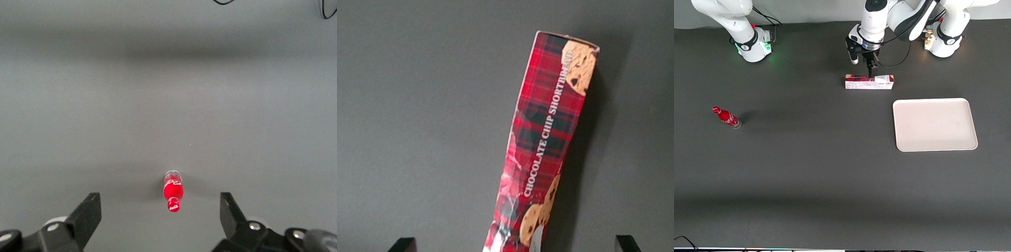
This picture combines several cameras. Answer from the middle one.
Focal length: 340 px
* **the tartan carton @ x=544, y=151 lateral position vs fingertips:** Right 16 millimetres
* **the tartan carton @ x=544, y=151 ahead of fingertips along the gripper's pointing direction:** 49 millimetres
* **in-hand camera vertical offset from the gripper axis to the tartan carton @ x=544, y=151:** Up 31 millimetres
